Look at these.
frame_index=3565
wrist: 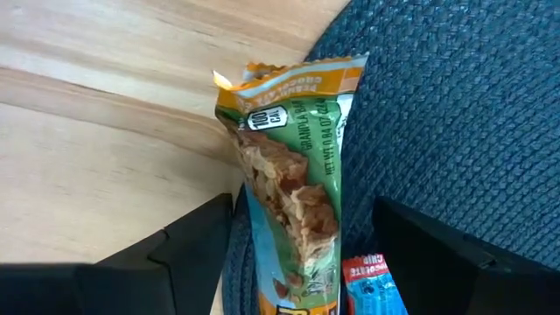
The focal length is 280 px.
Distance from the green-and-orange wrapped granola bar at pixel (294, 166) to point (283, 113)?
1.5 cm
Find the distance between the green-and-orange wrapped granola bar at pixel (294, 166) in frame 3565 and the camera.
8.0 cm
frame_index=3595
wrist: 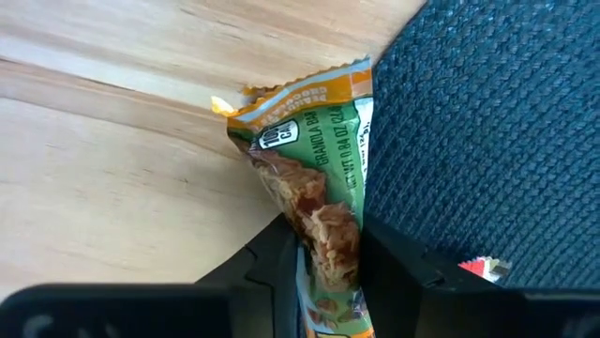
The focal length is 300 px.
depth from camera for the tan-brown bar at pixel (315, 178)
8.0 cm
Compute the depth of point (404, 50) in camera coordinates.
9.3 cm
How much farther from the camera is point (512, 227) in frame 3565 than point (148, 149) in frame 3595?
2.4 cm
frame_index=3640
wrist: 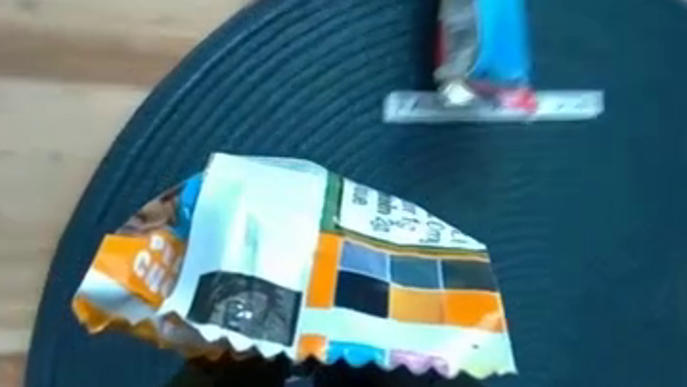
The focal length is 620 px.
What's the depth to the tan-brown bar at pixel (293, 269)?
7.5 cm
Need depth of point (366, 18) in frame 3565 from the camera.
9.0 cm
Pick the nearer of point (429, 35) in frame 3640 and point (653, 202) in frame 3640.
Point (429, 35) in frame 3640
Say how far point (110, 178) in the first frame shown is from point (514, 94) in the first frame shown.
15.6 cm
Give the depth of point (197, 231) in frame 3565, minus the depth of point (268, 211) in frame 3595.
-4.3 cm
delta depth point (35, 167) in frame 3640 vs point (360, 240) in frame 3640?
11.0 cm
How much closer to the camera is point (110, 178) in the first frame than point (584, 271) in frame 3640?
16.9 cm
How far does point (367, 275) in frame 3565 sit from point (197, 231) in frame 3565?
7.3 cm
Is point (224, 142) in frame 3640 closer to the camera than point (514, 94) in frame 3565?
No
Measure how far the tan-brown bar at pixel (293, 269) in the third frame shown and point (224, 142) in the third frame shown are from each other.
14.6 cm
